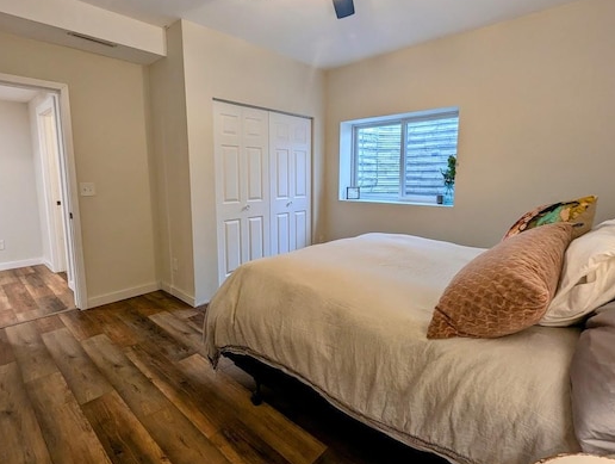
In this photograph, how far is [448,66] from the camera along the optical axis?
2974mm

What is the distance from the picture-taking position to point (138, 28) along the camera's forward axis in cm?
267

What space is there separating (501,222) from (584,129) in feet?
2.99

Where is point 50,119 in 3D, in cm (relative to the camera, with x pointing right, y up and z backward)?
(-283, 124, -349)

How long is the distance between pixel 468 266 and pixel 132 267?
3119 mm

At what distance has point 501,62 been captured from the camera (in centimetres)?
271

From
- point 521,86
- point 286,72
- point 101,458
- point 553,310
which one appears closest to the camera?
point 553,310

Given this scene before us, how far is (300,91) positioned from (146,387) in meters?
3.18

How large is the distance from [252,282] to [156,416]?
2.73 ft

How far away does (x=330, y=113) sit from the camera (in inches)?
156

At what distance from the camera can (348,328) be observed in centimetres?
131

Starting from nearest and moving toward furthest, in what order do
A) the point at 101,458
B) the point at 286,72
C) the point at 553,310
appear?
the point at 553,310 → the point at 101,458 → the point at 286,72

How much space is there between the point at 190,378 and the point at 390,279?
137 centimetres

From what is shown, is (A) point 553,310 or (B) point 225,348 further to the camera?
(B) point 225,348

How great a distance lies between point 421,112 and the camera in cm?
327

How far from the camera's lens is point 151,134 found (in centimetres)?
319

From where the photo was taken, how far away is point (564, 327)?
1084 mm

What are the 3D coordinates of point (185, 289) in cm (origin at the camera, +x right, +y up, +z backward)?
(-118, -54, -318)

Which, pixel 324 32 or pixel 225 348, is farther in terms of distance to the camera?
pixel 324 32

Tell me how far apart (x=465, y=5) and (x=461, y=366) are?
2.64 m

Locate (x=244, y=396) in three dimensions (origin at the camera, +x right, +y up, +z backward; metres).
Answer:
(-0.35, -0.91, -1.89)

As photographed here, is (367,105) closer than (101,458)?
No

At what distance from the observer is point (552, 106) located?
2548mm
